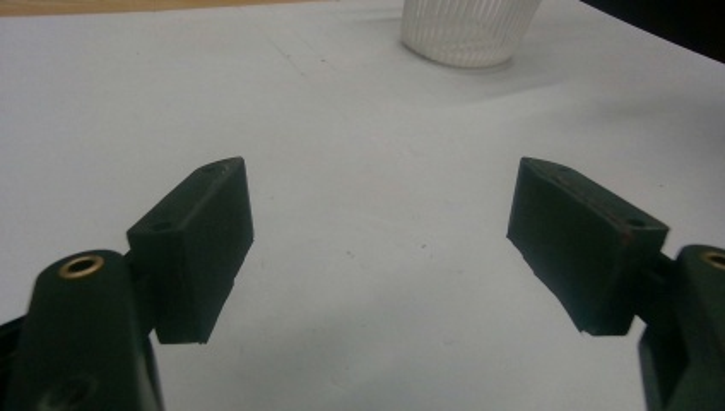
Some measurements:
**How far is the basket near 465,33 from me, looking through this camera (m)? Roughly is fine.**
0.33 meters.

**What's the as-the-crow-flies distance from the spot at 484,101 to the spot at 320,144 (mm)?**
160 millimeters.

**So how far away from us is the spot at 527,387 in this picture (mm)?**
153 millimeters.

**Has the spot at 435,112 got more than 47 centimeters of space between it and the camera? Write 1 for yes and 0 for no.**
0

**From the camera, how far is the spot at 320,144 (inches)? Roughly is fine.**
10 inches.

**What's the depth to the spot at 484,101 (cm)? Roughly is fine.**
32 centimeters.

